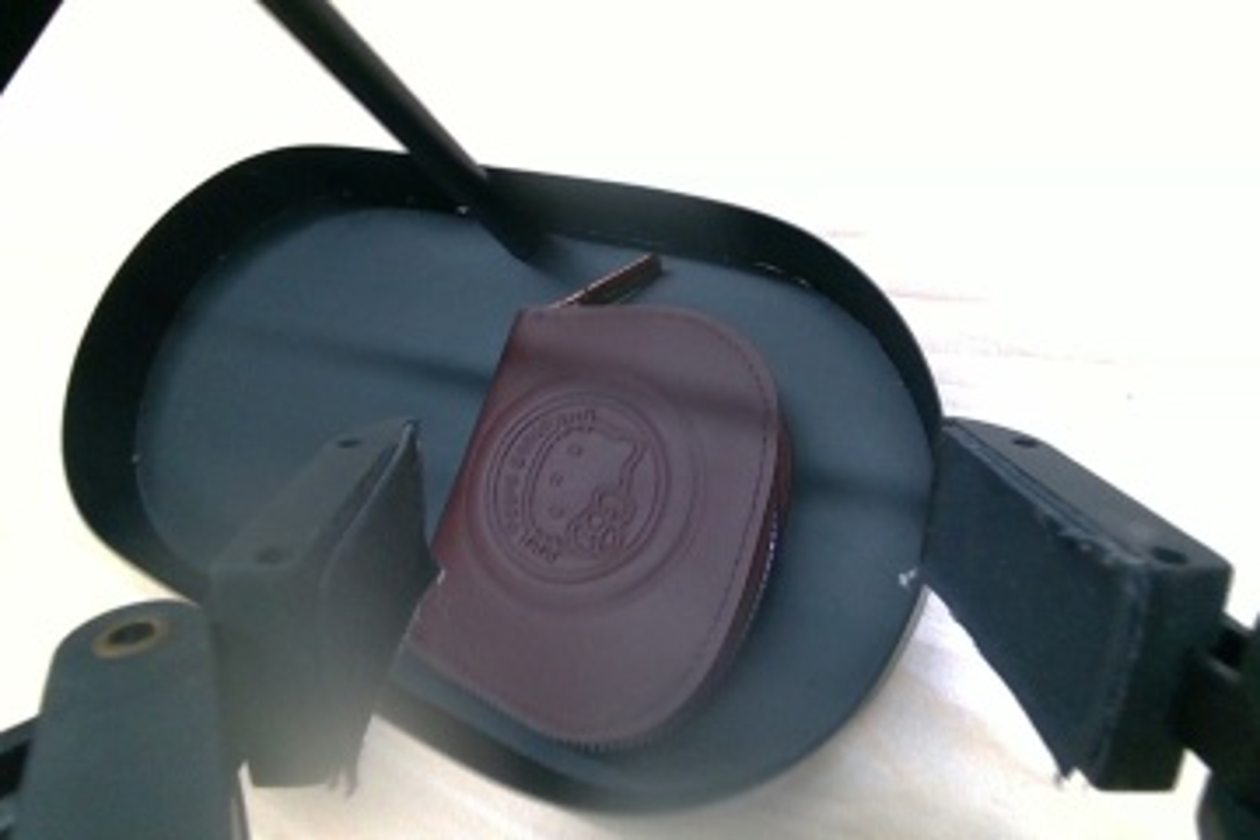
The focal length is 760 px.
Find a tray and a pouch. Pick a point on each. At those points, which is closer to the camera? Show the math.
Tray: at (271, 351), depth ≈ 28.0 cm
Pouch: at (621, 509), depth ≈ 18.2 cm
Compare the depths: 18.2 < 28.0
Closer: pouch
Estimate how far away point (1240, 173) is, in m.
0.185
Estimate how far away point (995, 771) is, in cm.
16.1
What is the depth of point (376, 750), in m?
0.211
